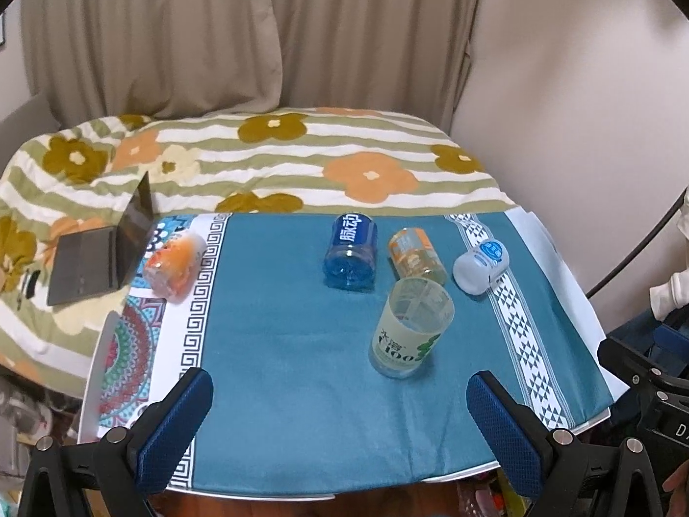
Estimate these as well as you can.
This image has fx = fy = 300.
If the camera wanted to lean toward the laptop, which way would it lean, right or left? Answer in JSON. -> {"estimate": "left"}
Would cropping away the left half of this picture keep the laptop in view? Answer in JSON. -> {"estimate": "no"}
